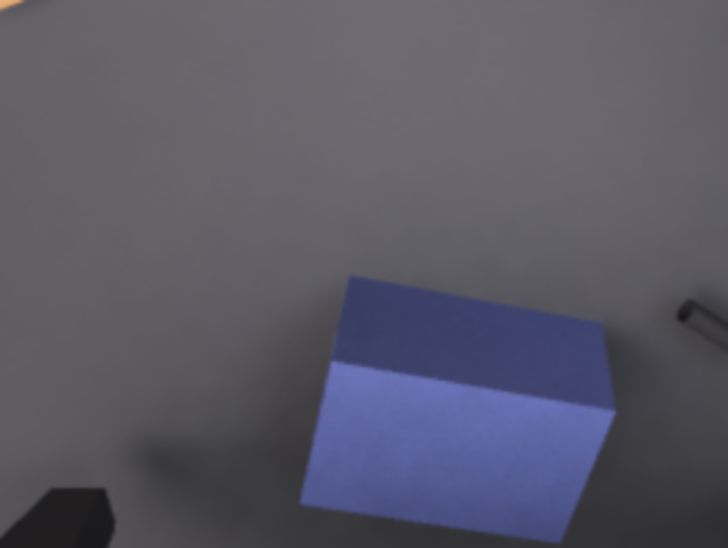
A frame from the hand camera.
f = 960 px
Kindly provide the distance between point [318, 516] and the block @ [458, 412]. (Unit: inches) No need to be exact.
2 inches
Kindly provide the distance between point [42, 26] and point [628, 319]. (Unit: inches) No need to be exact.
3 inches
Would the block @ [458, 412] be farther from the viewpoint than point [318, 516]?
No
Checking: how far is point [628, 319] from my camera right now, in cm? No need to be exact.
13 centimetres
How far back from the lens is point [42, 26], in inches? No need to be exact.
4 inches
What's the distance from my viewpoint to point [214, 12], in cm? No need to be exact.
11 centimetres
